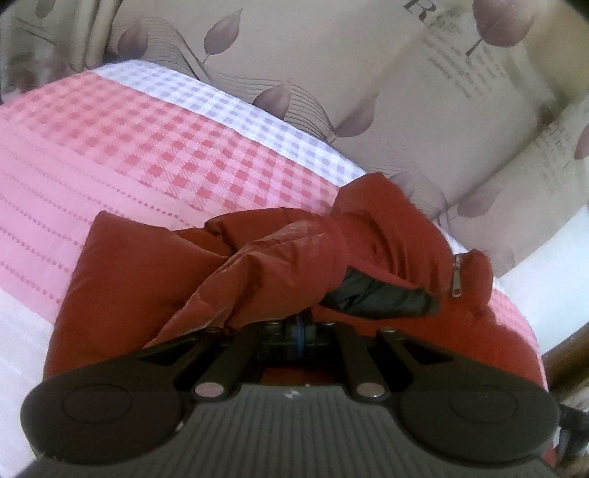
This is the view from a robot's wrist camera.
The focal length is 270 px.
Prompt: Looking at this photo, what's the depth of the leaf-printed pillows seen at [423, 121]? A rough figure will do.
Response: 34 cm.

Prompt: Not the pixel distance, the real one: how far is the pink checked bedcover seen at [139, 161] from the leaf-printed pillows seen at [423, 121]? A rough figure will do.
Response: 37 cm.

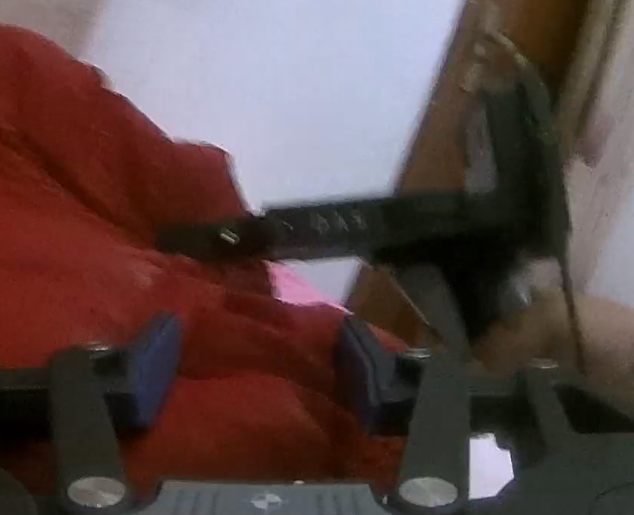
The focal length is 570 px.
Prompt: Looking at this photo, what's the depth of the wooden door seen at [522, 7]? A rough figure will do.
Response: 104 cm.

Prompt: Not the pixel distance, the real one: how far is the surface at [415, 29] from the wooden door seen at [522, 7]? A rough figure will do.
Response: 35 cm.

